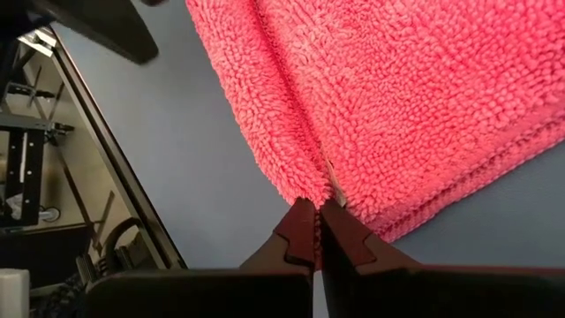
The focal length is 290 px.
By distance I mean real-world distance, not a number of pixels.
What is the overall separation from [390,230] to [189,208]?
0.11 m

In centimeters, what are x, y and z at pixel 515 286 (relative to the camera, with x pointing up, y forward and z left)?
(-1.5, 3.4, -2.8)

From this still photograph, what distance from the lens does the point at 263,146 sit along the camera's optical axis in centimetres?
11.8

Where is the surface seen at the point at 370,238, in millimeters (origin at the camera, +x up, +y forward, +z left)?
(-19, 71, -22)

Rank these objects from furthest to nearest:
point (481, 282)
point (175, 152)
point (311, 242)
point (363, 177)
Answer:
point (175, 152) → point (363, 177) → point (311, 242) → point (481, 282)

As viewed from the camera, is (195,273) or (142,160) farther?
(142,160)

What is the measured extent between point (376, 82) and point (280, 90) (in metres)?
0.04

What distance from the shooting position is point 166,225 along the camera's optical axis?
7.03 inches

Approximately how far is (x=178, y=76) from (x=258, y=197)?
0.348 feet

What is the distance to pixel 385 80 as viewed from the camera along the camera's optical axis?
0.353 feet

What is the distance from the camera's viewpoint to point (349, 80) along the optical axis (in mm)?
113

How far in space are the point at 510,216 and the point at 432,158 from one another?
2.9cm

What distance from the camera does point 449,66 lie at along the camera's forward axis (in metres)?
0.10

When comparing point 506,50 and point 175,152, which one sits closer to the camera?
point 506,50

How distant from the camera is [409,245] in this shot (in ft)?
0.35

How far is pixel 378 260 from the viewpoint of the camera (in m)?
0.06

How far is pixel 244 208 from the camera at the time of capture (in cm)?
14.7

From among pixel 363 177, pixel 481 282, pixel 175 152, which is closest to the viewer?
pixel 481 282

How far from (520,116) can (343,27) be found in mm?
70

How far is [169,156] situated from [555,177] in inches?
7.28

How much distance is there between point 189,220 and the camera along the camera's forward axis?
169 millimetres

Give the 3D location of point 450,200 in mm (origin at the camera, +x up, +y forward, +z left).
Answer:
(-14, 97, -58)

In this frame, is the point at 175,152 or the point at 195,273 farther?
the point at 175,152
